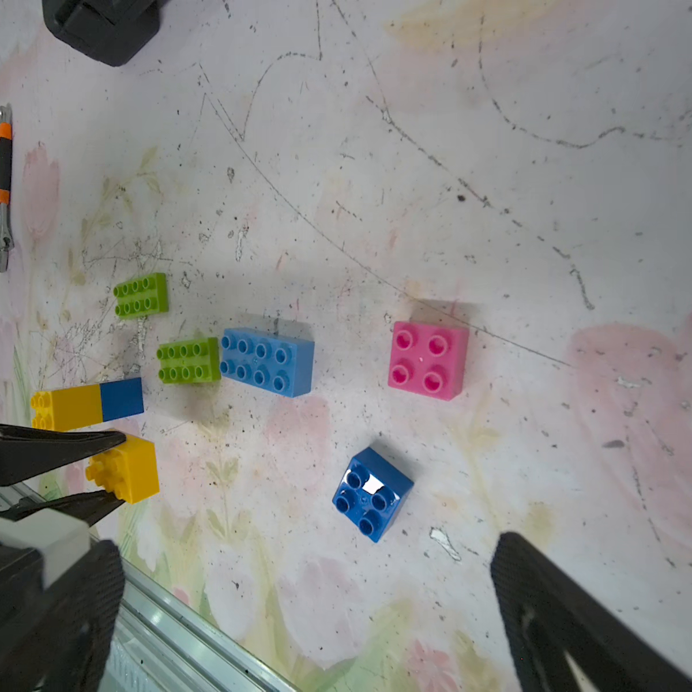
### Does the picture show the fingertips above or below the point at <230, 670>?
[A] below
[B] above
B

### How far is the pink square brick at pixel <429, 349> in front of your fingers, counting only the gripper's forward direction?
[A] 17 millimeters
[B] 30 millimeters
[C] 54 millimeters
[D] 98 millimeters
D

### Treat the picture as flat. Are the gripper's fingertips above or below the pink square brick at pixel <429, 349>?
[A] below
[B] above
A

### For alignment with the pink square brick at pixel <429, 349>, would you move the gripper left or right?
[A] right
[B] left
A

